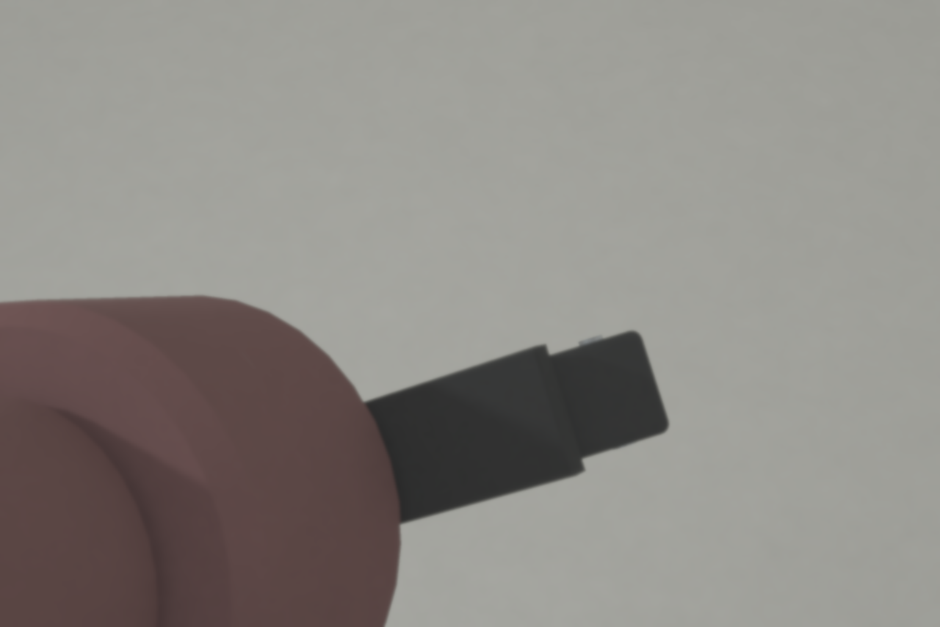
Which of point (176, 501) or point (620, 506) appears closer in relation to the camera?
point (176, 501)

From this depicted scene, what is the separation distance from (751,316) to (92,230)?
3.142 feet

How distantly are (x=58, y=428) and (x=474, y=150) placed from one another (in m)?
1.754

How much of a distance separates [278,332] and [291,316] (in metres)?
1.428

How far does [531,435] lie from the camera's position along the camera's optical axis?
0.178m

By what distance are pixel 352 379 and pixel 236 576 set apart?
136.7cm

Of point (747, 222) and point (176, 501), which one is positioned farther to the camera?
point (747, 222)

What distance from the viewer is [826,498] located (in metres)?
1.367

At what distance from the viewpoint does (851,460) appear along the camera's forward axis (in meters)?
1.409

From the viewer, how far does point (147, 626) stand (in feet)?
0.474

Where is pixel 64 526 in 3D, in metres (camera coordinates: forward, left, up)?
(0.135, 0.047, -0.024)

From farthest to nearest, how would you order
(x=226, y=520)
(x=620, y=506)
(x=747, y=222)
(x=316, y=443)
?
(x=747, y=222) > (x=620, y=506) > (x=316, y=443) > (x=226, y=520)

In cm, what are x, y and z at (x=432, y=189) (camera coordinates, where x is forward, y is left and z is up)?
(180.2, 5.8, 19.0)

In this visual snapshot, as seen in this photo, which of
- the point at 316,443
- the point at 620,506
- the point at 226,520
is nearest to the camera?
the point at 226,520

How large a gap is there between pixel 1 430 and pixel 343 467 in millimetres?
49

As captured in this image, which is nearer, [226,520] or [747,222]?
[226,520]

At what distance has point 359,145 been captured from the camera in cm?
188.8

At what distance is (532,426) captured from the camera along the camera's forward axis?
0.178 meters

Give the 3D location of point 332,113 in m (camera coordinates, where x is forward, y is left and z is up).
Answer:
(1.956, 0.230, 0.334)

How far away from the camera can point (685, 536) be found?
1.327 m

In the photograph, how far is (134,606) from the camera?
142 mm

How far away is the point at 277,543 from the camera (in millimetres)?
150
